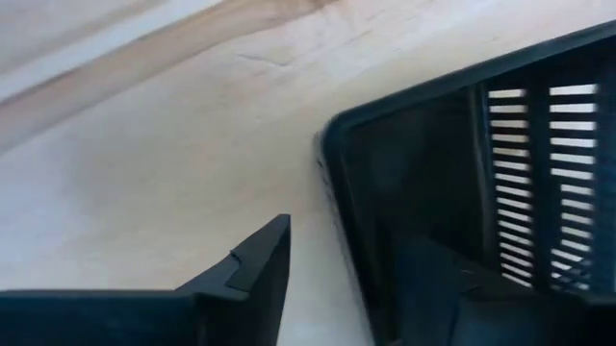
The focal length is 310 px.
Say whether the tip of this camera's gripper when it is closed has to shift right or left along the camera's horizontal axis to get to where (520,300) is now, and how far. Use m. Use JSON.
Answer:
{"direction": "right", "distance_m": 0.021}

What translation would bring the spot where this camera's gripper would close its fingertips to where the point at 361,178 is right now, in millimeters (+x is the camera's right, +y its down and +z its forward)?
(13, -18, 34)

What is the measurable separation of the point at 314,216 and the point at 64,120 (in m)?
0.101

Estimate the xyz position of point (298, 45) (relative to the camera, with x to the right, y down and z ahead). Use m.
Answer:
(-0.004, -0.051, 0.122)

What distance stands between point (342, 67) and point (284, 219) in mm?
70

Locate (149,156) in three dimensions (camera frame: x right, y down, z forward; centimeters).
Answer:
(-6.0, -0.7, 11.6)

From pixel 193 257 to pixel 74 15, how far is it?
95 millimetres

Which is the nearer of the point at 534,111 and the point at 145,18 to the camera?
the point at 145,18

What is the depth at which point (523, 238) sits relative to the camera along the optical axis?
0.518 ft

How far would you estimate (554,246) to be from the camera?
0.476 feet

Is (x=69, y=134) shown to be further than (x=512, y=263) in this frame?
No

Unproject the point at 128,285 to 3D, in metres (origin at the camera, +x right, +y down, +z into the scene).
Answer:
(-0.074, 0.045, 0.125)

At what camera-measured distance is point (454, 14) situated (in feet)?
0.461

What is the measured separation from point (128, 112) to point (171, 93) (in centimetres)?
1.6

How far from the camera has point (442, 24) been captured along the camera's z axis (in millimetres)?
140

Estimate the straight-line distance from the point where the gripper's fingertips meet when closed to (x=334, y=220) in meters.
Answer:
0.039

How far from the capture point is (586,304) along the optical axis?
0.118 feet

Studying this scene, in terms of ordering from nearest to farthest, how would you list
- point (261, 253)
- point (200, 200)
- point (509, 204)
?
point (261, 253)
point (200, 200)
point (509, 204)

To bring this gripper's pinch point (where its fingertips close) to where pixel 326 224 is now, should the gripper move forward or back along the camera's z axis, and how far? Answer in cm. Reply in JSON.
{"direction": "forward", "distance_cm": 3.8}

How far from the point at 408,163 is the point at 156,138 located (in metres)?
0.108

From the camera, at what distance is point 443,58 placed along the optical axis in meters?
0.144

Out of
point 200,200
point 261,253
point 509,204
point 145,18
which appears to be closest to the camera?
point 261,253

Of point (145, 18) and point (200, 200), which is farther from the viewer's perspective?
point (200, 200)

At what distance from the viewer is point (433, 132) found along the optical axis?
0.479ft

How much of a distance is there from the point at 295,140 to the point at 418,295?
0.258ft

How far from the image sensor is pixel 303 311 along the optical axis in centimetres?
15.6

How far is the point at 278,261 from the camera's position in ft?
0.259
